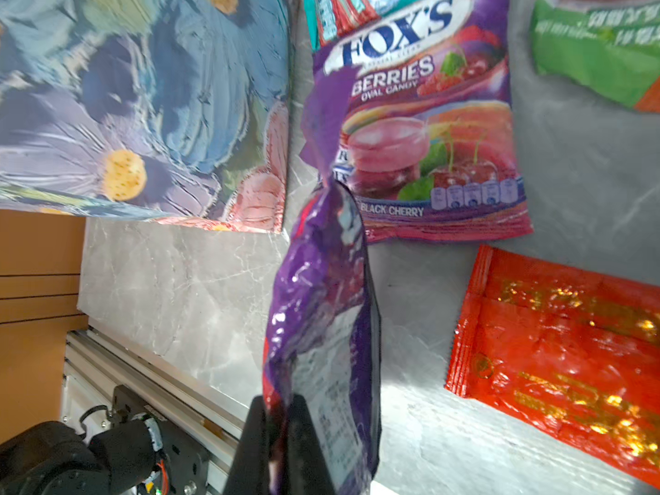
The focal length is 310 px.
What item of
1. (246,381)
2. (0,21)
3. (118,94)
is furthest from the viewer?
(246,381)

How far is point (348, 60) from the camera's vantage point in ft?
0.74

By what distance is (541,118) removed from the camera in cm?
19.5

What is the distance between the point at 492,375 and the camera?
0.19 m

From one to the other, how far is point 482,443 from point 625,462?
5.9 centimetres

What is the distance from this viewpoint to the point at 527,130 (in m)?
0.20

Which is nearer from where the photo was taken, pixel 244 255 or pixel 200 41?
pixel 200 41

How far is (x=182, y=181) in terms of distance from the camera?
0.556ft

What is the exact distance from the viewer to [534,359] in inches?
7.14

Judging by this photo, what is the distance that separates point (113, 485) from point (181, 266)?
0.22 m

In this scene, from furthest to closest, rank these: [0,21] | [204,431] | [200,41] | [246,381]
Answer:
[204,431], [246,381], [200,41], [0,21]

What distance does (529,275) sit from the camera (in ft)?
0.61

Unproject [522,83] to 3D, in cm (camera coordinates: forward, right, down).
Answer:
(19.9, 10.9, -9.0)

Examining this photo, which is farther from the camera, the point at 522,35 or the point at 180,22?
the point at 522,35

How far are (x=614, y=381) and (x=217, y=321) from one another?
28.8 centimetres

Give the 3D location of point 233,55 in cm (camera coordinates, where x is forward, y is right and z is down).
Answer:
(18.0, -6.1, -11.1)

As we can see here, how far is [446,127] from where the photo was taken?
0.609 feet

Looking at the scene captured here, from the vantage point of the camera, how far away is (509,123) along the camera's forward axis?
180mm

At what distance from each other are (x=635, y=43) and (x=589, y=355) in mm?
139

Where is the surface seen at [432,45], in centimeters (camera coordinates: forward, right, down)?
(19.8, 6.0, -11.6)

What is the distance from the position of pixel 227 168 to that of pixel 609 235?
209 mm

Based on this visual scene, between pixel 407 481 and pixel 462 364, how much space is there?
86 mm

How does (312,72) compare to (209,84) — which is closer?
(209,84)
